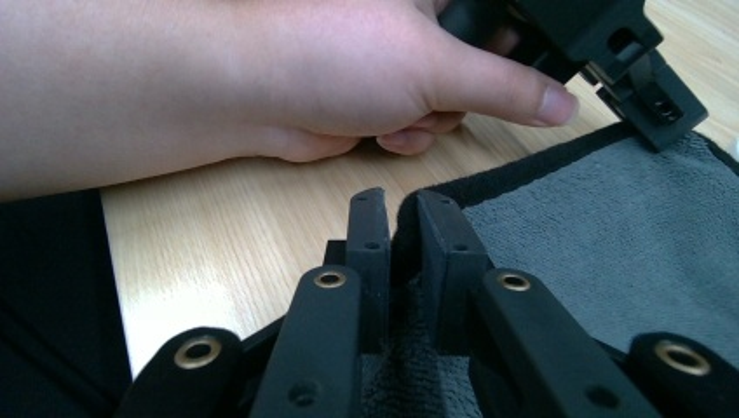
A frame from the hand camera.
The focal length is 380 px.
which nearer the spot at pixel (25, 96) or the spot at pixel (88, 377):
spot at pixel (25, 96)
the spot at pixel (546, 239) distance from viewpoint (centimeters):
15.2
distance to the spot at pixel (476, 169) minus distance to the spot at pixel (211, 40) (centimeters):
6.7
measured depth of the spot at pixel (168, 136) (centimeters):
15.2
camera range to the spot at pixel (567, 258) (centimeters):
15.1
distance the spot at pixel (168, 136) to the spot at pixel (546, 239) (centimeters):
15.8
